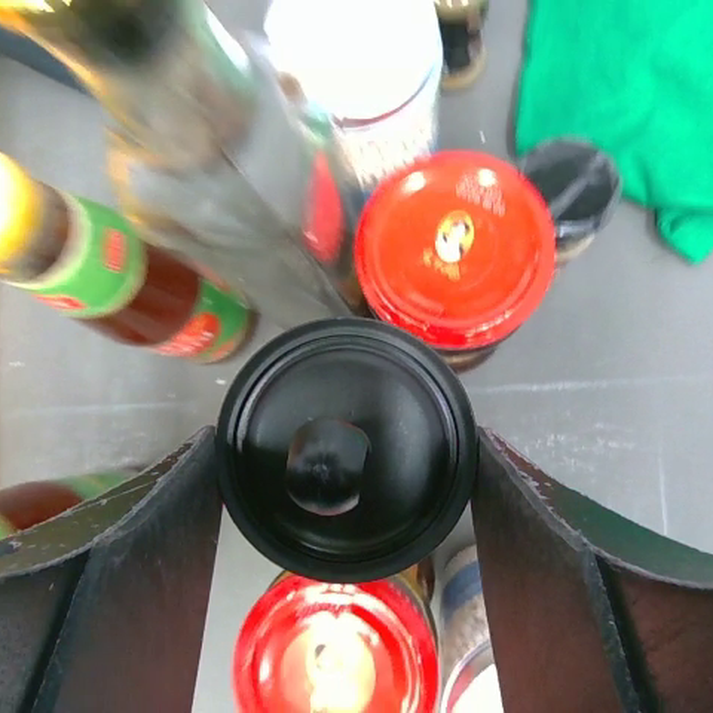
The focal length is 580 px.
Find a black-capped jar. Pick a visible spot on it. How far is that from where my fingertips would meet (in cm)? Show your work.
Where the fingertips would meet: pixel (349, 440), depth ≈ 14.9 cm
Black-capped jar: pixel (345, 449), depth ≈ 12.1 cm
Forward = object depth - fingertip depth = 12.1 - 14.9 = -2.8 cm
Right of the fingertips ≈ 0.0 cm
Down from the fingertips ≈ -0.2 cm
Total distance = sqrt(forward^2 + right^2 + down^2) = sqrt((-2.8)^2 + 0.0^2 + (-0.2)^2) = 2.8 cm
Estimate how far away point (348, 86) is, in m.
0.19
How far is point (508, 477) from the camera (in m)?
0.11
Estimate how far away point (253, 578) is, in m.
0.32
